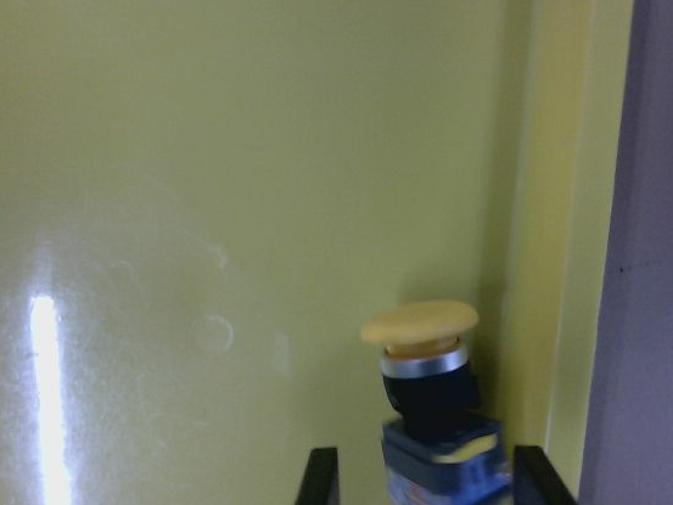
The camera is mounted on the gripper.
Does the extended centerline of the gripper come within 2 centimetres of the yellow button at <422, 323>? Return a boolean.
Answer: false
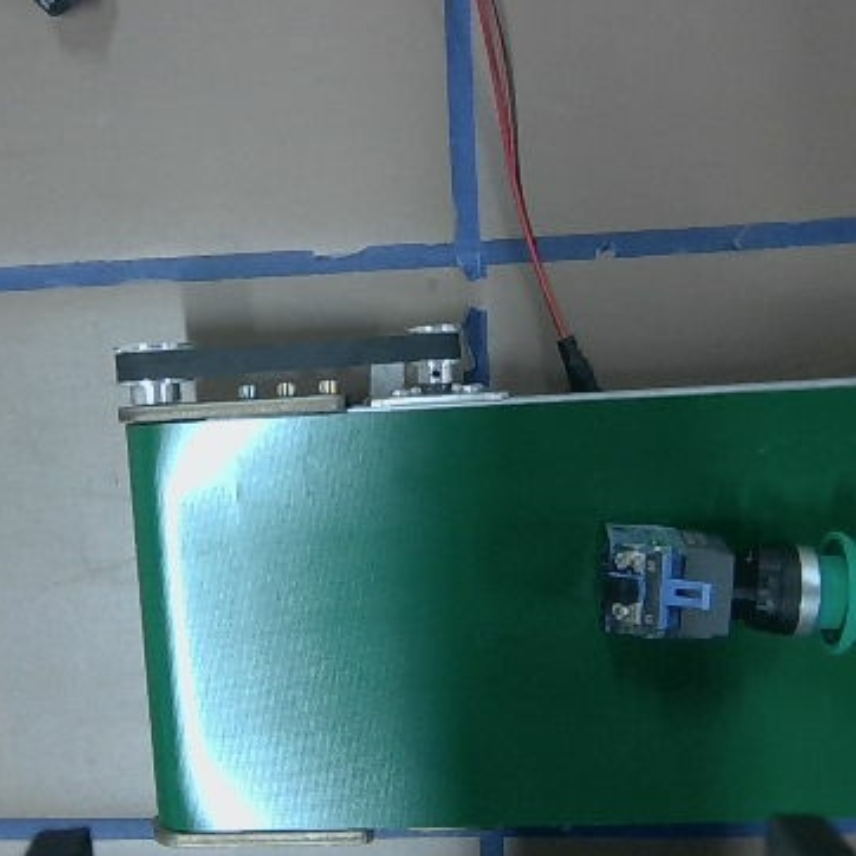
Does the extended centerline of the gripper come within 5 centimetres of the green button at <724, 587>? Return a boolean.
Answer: false
